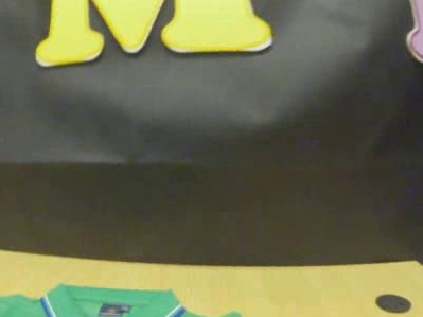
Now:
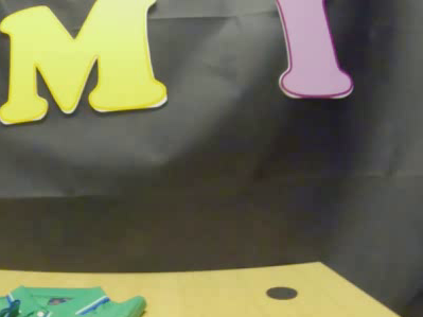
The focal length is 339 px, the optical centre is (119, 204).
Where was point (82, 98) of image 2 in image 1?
[152, 33]
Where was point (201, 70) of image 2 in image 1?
[313, 13]
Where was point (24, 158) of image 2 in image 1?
[70, 111]
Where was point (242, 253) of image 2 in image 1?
[341, 249]
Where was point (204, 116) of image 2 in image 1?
[319, 69]
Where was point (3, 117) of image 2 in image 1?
[42, 56]
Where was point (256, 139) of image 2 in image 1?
[378, 106]
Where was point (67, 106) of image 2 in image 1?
[131, 43]
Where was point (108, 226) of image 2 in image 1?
[182, 205]
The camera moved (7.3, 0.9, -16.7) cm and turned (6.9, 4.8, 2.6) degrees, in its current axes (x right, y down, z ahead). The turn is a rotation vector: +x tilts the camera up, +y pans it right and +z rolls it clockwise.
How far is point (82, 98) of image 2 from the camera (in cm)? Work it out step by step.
Match in image 1: (152, 33)
Lens distortion: too large to triangulate
Depth by eye ~ 62.9 cm
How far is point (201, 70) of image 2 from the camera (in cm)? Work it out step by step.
Match in image 1: (313, 13)
Lens distortion: too large to triangulate
Depth by eye ~ 55.9 cm
